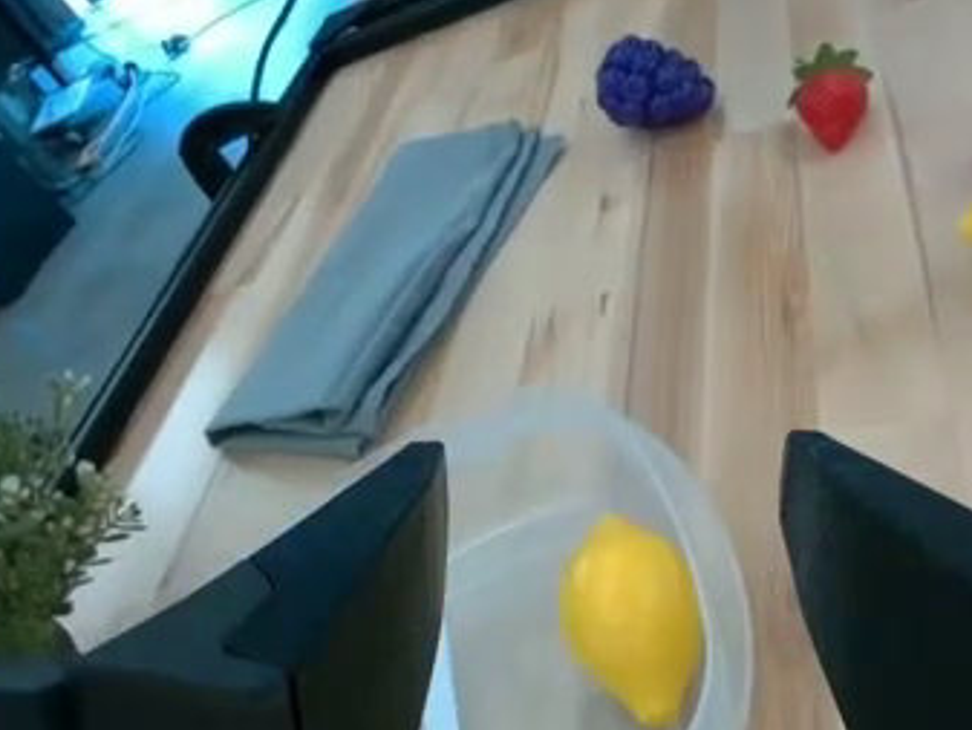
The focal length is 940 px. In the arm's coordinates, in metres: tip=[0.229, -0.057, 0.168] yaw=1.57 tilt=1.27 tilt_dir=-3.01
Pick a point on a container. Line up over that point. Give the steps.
Container: at (716, 624)
Where the gripper would land: below the image
Gap right in the image ≈ -0.015 m
Gap up in the image ≈ 0.071 m
Image right, in the arm's axes = (cos(yaw), sin(yaw)) = (cos(1.57), sin(1.57)) = (0.001, 1.000)
Image up, in the arm's axes = (-sin(yaw), cos(yaw)) = (-1.000, 0.001)
Move = gap right × image right + gap up × image up = -0.015 × (0.001, 1.000) + 0.071 × (-1.000, 0.001) = (-0.071, -0.015) m
Goal = tip + move = (0.229, -0.057) + (-0.071, -0.015) = (0.158, -0.072) m
Length of the move = √((-0.071)² + (-0.015)²) = 0.073 m
Lined up to begin with (within 0.02 m)? 0.073 ≥ 0.02, so no
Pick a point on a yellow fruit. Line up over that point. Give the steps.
Yellow fruit: at (633, 618)
Where the gripper would land: below the image
Gap right in the image ≈ -0.038 m
Gap up in the image ≈ 0.080 m
Image right, in the arm's axes = (cos(yaw), sin(yaw)) = (cos(1.57), sin(1.57)) = (0.001, 1.000)
Image up, in the arm's axes = (-sin(yaw), cos(yaw)) = (-1.000, 0.001)
Move = gap right × image right + gap up × image up = -0.038 × (0.001, 1.000) + 0.080 × (-1.000, 0.001) = (-0.080, -0.038) m
Goal = tip + move = (0.229, -0.057) + (-0.080, -0.038) = (0.149, -0.095) m
Length of the move = √((-0.080)² + (-0.038)²) = 0.089 m
Lined up to begin with (within 0.02 m)? 0.089 ≥ 0.02, so no
